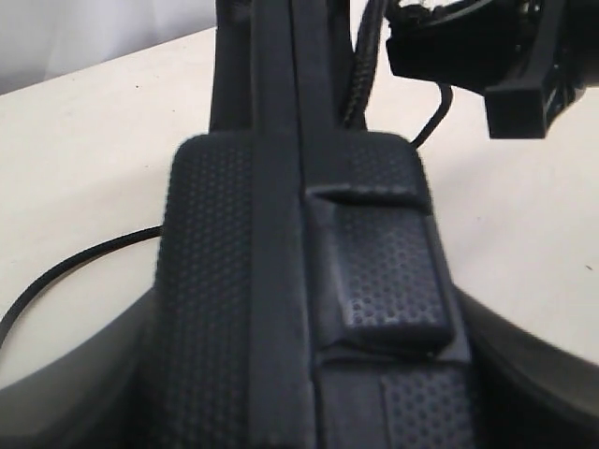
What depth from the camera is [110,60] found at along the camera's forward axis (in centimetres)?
43.8

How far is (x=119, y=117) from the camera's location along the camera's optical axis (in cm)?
39.7

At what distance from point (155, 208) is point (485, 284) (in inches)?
9.88

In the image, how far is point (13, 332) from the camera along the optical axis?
0.921ft

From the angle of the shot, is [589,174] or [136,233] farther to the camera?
[589,174]

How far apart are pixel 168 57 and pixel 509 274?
14.19 inches

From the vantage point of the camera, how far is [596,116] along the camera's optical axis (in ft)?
1.57

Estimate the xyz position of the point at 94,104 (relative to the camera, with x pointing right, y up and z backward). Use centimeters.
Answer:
(-17.6, 8.6, -40.3)

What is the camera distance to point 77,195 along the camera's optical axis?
0.35 metres

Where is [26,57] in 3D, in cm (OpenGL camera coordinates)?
(-22.6, 12.2, -38.8)

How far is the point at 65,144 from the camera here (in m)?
0.37

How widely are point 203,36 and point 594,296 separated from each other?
0.42 m

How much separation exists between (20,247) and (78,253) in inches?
1.57

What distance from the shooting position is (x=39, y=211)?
0.33 m

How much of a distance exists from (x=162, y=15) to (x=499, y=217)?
0.36m

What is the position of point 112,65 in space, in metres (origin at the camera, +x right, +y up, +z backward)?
(-0.173, 0.129, -0.434)

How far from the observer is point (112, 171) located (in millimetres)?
363

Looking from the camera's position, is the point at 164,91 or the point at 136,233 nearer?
the point at 136,233

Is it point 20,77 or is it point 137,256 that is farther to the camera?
point 20,77

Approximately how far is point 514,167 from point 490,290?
136 mm

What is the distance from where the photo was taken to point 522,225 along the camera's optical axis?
14.94 inches
